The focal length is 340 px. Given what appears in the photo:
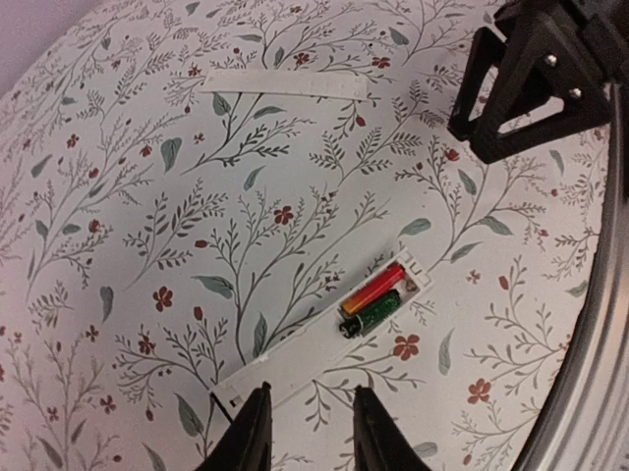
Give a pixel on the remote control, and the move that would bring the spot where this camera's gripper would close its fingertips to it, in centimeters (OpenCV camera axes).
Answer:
(294, 357), offset (-1.0, 1.9, 8.6)

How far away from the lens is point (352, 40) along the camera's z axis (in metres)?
0.299

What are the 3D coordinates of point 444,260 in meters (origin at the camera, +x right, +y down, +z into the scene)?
(0.093, 0.020, 0.222)

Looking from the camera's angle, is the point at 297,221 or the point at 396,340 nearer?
the point at 396,340

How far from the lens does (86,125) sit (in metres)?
0.275

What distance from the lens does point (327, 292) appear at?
21.6 cm

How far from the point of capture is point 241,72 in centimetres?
28.4

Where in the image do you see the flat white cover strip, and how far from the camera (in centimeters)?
[286,85], 27.6 centimeters

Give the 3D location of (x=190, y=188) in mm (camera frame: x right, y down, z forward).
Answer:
(-94, -33, 245)

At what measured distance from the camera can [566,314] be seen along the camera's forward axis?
203 mm

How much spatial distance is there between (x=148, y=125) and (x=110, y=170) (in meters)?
0.054

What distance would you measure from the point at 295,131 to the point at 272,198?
0.200 feet

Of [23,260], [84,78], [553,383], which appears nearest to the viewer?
[553,383]

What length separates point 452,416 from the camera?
18.5 centimetres

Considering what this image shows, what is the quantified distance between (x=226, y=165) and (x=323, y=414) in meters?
0.192

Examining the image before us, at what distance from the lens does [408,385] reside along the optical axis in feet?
0.638

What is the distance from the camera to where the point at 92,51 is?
319 mm

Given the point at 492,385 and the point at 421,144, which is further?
the point at 421,144

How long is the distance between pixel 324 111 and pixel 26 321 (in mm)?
318
